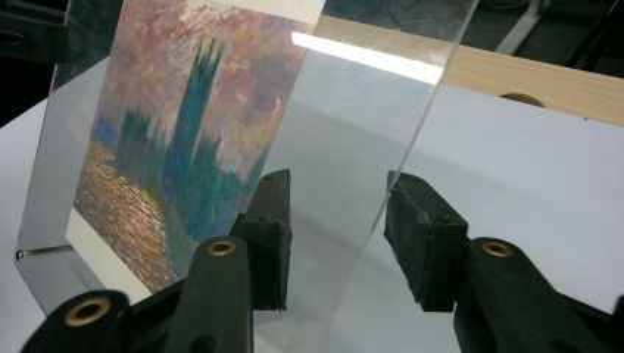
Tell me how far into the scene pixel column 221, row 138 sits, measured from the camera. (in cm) About 14.1cm
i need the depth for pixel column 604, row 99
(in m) About 0.310m
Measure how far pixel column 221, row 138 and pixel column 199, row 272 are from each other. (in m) About 0.087m
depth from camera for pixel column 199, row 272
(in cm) About 6.3cm
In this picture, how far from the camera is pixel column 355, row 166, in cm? About 9.4cm
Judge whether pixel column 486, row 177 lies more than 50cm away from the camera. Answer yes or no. No
